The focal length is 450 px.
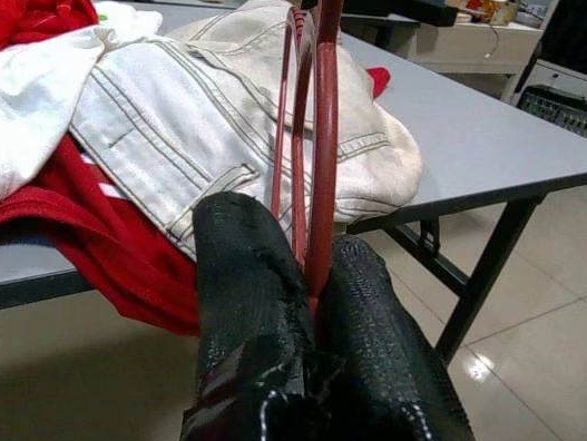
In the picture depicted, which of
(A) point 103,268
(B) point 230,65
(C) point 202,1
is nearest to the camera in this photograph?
(A) point 103,268

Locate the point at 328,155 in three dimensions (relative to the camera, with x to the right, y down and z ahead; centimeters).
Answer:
(0.6, -1.1, 7.5)

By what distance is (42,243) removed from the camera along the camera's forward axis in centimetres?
22.2

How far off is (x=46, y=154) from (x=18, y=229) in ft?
0.135

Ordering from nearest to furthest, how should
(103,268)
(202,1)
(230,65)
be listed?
(103,268) < (230,65) < (202,1)

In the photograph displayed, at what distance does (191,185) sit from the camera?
0.759ft

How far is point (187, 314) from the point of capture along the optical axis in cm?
23.1

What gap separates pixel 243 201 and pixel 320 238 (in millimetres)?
19

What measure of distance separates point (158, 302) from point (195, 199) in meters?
0.053

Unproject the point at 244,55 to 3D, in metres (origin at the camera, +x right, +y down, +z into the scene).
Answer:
(-0.039, -0.128, 0.350)

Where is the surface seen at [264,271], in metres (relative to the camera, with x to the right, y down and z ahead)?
(-0.005, 0.008, 0.069)

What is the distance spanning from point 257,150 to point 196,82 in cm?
6.2

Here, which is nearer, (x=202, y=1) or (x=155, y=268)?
(x=155, y=268)

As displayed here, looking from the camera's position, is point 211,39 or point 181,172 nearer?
point 181,172

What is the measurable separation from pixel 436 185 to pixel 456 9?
0.913m

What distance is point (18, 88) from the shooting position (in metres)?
0.235

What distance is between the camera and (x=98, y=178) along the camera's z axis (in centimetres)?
23.4

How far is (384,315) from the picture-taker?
0.068 metres

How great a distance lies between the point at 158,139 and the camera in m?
0.244

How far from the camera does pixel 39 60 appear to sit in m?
0.254

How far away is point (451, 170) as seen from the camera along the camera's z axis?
1.319ft

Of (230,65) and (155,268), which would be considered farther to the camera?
(230,65)

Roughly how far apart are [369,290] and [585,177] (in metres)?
0.490
